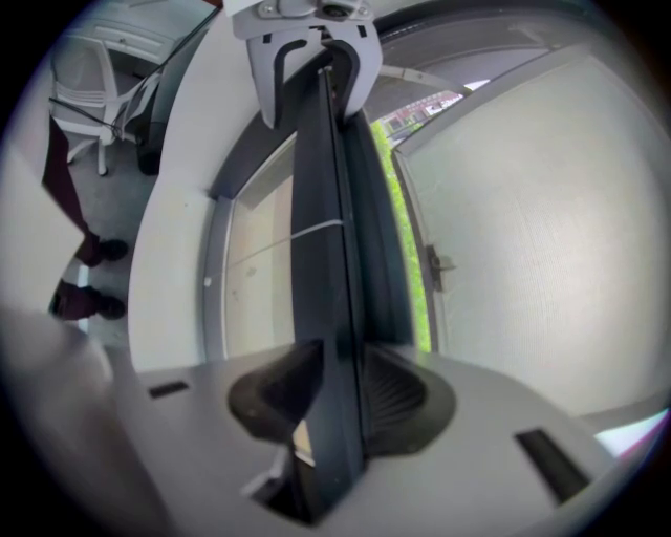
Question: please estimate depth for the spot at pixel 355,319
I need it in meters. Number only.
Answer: 0.115

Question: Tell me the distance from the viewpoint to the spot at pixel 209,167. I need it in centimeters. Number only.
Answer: 46.7

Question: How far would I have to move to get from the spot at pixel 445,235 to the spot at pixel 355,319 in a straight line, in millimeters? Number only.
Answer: 362

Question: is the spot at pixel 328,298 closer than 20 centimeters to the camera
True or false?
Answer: True.

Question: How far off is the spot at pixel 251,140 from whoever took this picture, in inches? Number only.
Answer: 15.4

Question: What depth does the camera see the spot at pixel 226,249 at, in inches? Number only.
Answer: 23.8

